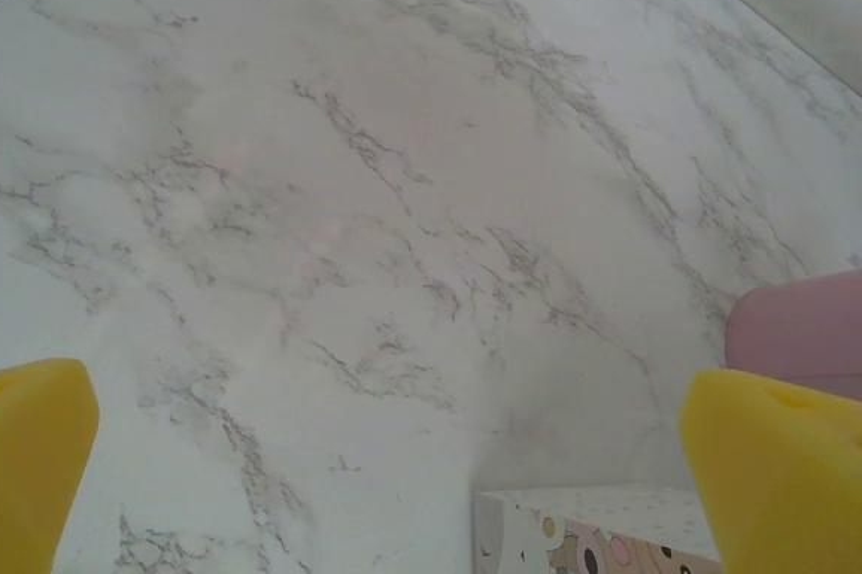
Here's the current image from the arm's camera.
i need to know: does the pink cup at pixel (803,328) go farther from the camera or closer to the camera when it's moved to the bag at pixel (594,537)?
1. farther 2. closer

2.

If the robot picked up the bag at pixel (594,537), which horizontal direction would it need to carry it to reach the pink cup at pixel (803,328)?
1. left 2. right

2.

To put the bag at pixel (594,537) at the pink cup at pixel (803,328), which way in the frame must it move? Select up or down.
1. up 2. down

1.

